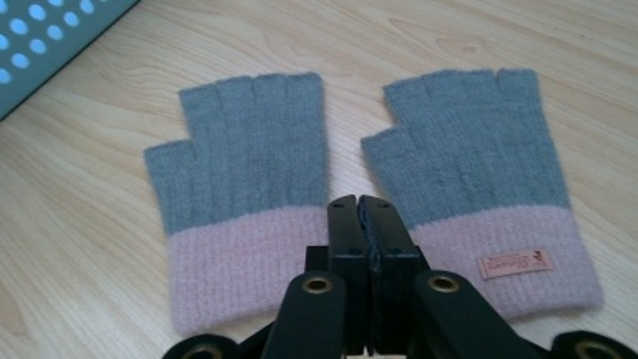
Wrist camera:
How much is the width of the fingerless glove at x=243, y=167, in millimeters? About 93 mm across.
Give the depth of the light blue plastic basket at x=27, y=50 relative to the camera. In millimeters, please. About 237 mm from the camera.
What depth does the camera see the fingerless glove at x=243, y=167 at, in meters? Roughly 0.206 m from the viewpoint.
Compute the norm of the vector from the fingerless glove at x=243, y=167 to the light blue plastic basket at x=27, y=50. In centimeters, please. Around 17.3 cm, point to point.
